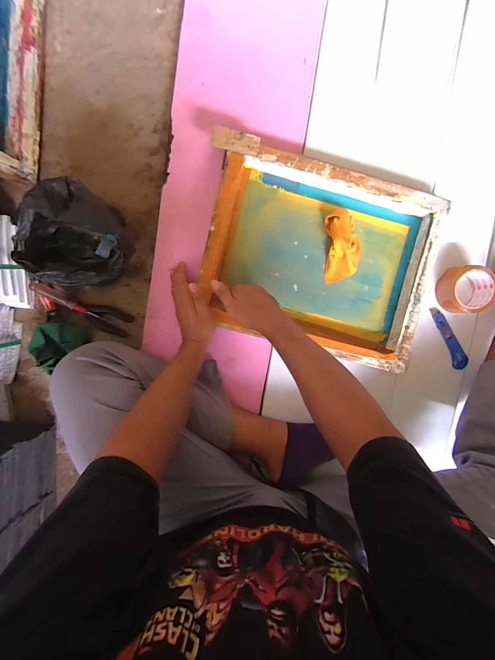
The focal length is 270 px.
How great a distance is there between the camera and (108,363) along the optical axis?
1.467 ft

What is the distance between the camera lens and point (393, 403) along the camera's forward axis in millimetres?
604

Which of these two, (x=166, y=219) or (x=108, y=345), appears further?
(x=166, y=219)

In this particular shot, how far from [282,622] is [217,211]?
0.563 m

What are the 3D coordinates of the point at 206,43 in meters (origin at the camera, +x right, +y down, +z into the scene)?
(-0.079, -0.552, 0.524)

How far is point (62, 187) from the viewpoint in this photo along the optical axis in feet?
1.354

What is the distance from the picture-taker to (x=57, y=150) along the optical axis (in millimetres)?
545

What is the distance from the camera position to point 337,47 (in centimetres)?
53.9

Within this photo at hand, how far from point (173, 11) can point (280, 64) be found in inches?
9.00

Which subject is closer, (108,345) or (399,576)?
(399,576)

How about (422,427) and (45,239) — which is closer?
(45,239)

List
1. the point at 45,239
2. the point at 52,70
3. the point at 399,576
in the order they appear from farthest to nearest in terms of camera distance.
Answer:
1. the point at 52,70
2. the point at 45,239
3. the point at 399,576

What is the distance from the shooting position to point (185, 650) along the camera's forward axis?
215mm

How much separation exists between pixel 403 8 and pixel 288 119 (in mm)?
298

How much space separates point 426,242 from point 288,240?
276 mm

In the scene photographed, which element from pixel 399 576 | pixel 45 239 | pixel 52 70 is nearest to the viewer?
pixel 399 576

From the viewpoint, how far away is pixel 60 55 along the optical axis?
0.527m

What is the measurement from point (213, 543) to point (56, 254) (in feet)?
1.679

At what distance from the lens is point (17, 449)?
1.575 feet

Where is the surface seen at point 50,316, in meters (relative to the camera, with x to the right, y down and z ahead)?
(-0.404, -0.028, 0.558)

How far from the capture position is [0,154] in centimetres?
47.8

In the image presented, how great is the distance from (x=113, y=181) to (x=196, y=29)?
0.324 metres

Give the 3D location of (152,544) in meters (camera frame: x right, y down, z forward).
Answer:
(-0.108, 0.243, 0.309)
